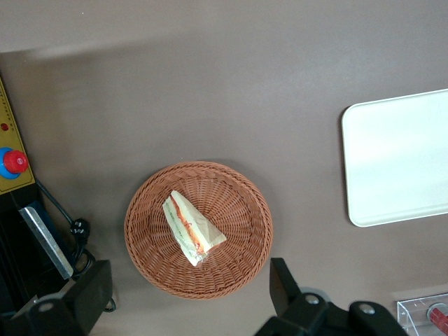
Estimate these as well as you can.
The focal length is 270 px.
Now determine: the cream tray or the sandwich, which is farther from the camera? The cream tray.
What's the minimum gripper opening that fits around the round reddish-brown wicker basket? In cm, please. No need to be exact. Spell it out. Twenty-nine centimetres.
